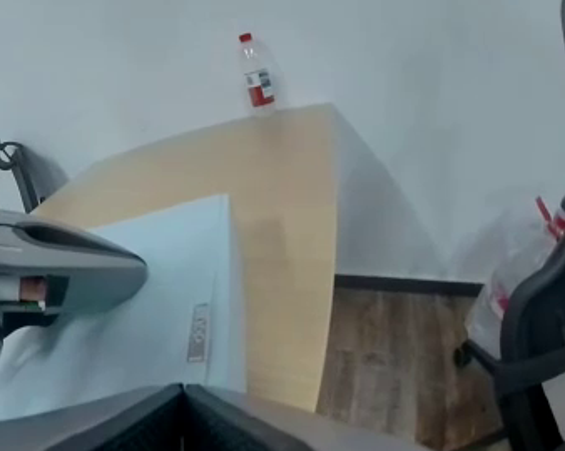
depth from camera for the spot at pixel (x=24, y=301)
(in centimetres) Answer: ~8 centimetres.
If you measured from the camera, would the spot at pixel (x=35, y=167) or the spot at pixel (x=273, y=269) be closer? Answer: The spot at pixel (x=273, y=269).
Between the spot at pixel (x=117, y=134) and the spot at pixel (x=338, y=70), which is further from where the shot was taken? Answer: The spot at pixel (x=117, y=134).
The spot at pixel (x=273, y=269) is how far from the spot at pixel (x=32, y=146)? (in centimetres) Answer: ~151 centimetres.
